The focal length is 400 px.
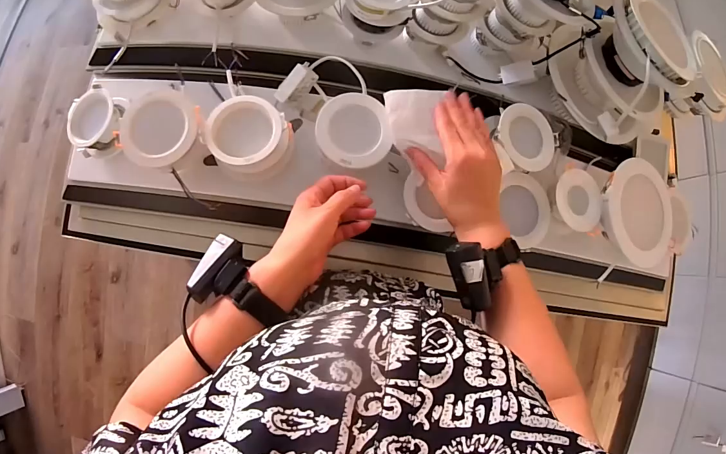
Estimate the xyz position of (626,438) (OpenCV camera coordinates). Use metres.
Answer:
(1.439, 1.073, 1.538)

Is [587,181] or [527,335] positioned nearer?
[527,335]

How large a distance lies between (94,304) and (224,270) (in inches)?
46.54

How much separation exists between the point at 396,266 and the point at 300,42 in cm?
47.2

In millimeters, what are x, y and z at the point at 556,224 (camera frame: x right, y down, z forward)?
(279, -9, 525)

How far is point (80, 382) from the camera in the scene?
3.658 ft

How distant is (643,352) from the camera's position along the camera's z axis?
159.8 cm

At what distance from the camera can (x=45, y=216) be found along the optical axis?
45.59 inches

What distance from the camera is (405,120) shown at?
0.452 meters

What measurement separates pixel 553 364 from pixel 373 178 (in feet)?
1.079

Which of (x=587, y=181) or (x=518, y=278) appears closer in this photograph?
(x=518, y=278)

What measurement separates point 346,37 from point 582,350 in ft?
5.360

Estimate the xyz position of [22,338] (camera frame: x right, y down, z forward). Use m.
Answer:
(-1.288, 0.391, 1.045)

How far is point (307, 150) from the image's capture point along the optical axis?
504mm

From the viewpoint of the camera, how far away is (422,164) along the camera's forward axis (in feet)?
1.464

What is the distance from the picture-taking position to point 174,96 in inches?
15.31

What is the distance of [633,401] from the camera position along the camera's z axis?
1560 millimetres

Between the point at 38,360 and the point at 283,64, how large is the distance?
1392mm

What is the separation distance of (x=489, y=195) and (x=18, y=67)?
175.9 cm

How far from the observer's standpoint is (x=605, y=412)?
1567 millimetres
